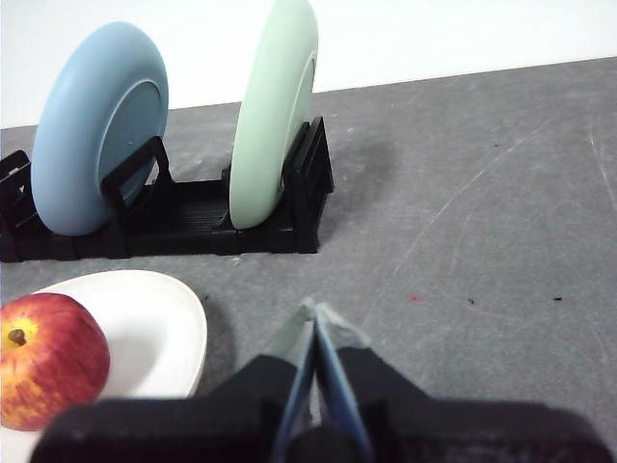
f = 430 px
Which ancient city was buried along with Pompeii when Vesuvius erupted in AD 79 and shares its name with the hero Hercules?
Herculaneum

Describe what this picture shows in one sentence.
A gripper is held over a scratched tabletop with an apple on a plate and two more plates standing in a rack.

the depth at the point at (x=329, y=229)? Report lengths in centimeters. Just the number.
39.5

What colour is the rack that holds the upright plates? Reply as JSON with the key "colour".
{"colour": "black"}

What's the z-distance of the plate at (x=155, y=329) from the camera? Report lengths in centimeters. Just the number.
30.9

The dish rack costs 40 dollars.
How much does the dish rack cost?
The dish rack costs 40 dollars.

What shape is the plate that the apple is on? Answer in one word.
Round

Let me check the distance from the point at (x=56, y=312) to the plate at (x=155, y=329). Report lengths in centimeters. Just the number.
7.7

